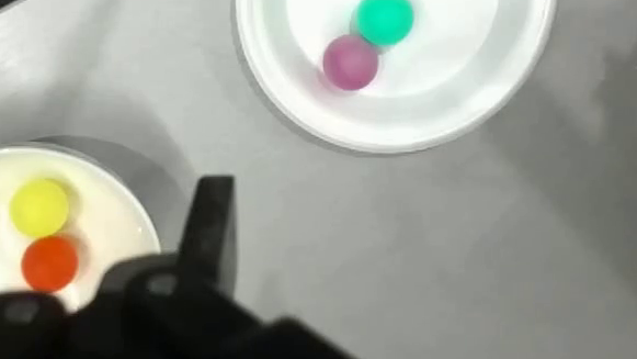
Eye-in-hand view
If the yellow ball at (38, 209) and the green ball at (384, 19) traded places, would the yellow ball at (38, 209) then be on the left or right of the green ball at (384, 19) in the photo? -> Right
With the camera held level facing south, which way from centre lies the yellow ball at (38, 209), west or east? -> East
